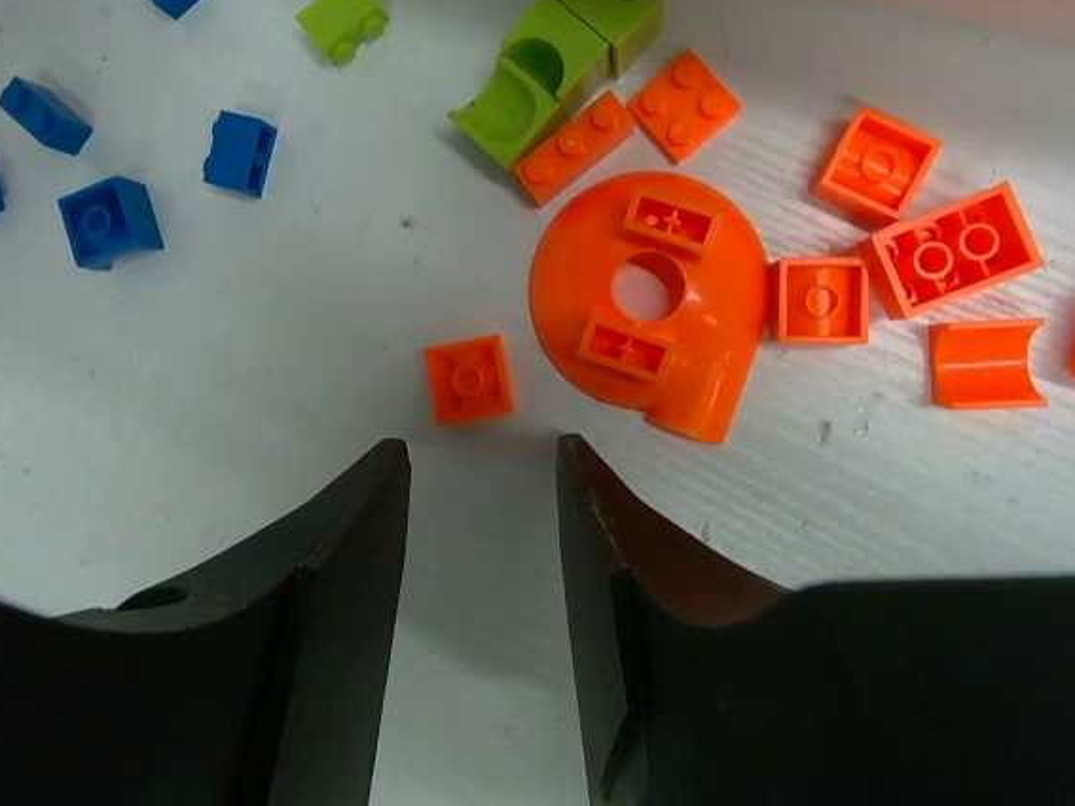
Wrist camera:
[request] Teleop here, how wide is the small orange lego at x=469, y=370 so I can set the jaws?
[reply] 1.6 centimeters
[request] How wide is the small blue square brick at x=110, y=222 where the fingers would close on it?
[reply] 1.8 centimeters
[request] I'd like to know the distance between the small blue square brick at x=110, y=222 and the small orange lego at x=469, y=370.
[reply] 8.4 centimeters
[request] depth of the small lime green lego at x=346, y=18
[reply] 15.1 centimeters
